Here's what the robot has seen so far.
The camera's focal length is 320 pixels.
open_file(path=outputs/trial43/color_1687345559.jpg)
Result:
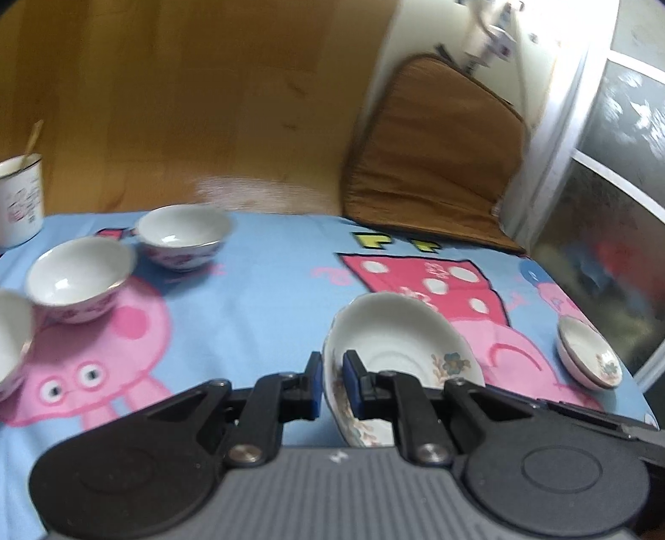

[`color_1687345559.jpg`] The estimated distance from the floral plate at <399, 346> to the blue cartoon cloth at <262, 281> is 148 mm.
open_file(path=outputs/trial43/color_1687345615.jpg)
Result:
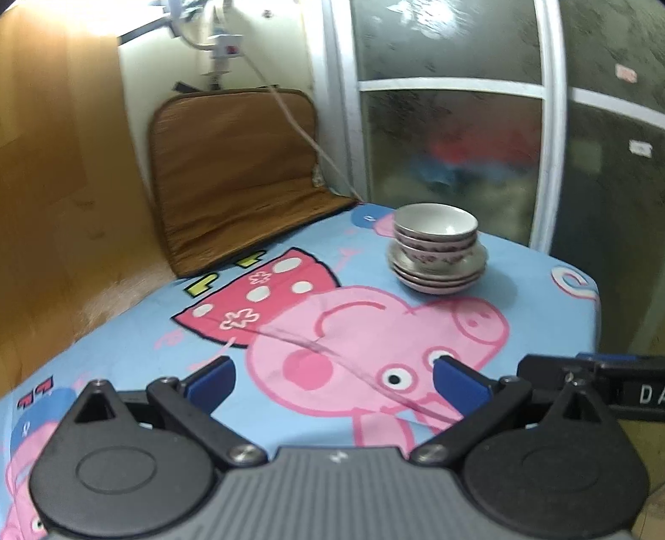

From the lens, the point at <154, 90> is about 387 mm away.
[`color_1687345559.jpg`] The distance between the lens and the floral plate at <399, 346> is 176 mm.
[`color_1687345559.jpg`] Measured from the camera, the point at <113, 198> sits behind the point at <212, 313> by 99 mm.
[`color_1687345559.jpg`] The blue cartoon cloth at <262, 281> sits 278 mm from the camera.
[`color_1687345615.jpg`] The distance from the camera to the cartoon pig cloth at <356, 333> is 295 mm.
